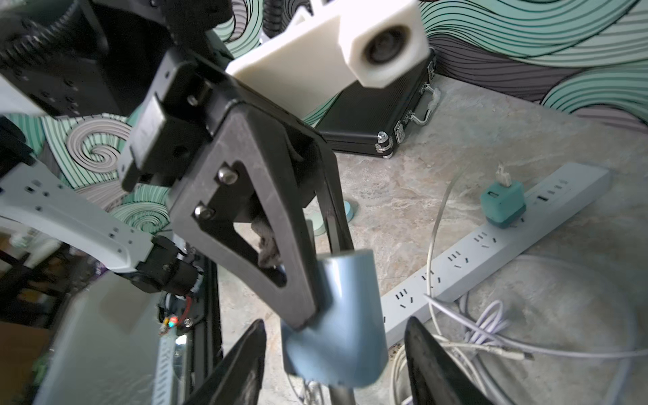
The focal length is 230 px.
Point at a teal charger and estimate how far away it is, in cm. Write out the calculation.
Position in the image: (503, 200)
Edge pixels: (500, 184), (506, 226)
Size in pixels = √((506 - 500)² + (226 - 184)²) = 42 px
Real size ≈ 5.2 cm
Distance from the camera = focal length × real size / size in pixels = 230 × 5.2 / 42 = 28.5 cm
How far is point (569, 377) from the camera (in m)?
0.228
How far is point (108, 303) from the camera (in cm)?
61.7
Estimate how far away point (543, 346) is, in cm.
24.7
